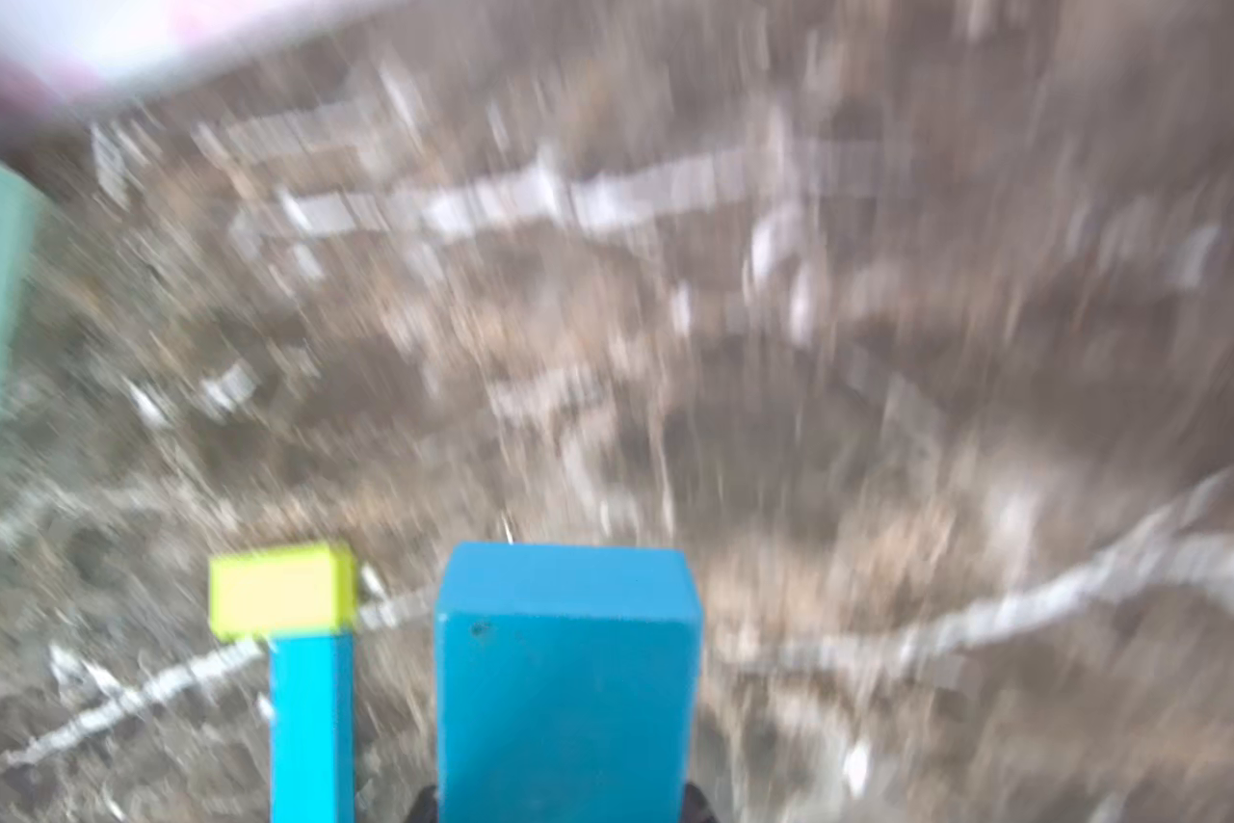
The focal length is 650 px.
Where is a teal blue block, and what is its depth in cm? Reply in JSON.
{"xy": [313, 663], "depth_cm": 26.6}
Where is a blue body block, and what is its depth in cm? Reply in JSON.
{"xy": [570, 631], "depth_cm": 7.4}
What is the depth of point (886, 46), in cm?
24.5
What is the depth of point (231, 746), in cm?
29.0
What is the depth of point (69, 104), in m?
0.385
